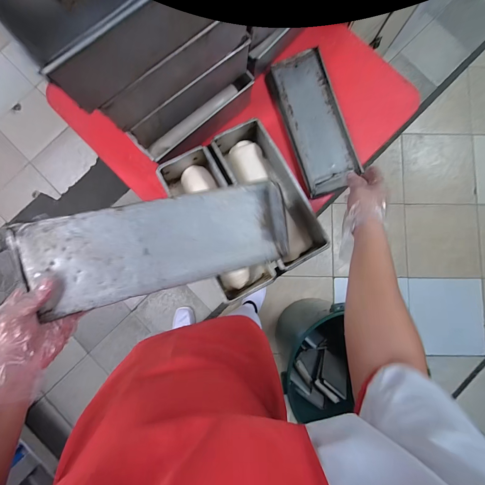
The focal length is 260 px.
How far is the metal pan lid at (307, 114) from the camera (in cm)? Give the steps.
Edges: (288, 58), (337, 190)
Actual size: about 38.0 cm
Size in pixels = sqrt((337 - 288)^2 + (190 - 58)^2) = 141 px
Depth = focal length * actual size / size in pixels = 260 * 38.0 / 141 = 70.1 cm
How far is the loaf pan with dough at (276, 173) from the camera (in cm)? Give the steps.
Edges: (232, 127), (308, 259)
Actual size: about 37.7 cm
Size in pixels = sqrt((308 - 232)^2 + (259 - 127)^2) = 152 px
Depth = focal length * actual size / size in pixels = 260 * 37.7 / 152 = 64.5 cm
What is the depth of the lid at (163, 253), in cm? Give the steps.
Edges: (17, 274), (285, 222)
Actual size: about 40.7 cm
Size in pixels = sqrt((285 - 17)^2 + (274 - 222)^2) = 273 px
Depth = focal length * actual size / size in pixels = 260 * 40.7 / 273 = 38.8 cm
